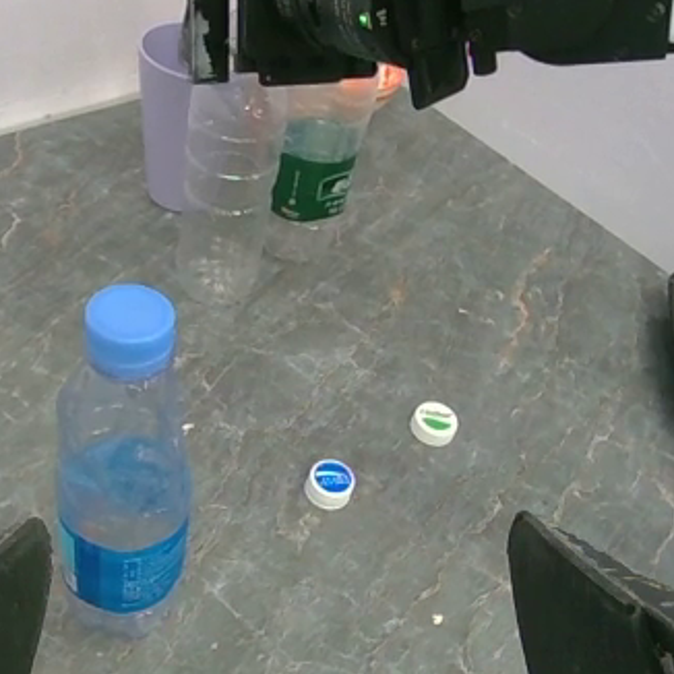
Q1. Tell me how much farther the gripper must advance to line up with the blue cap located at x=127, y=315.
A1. About 5.4 in

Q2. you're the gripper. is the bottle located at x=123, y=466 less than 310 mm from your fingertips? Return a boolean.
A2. True

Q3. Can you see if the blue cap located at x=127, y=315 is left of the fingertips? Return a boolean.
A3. True

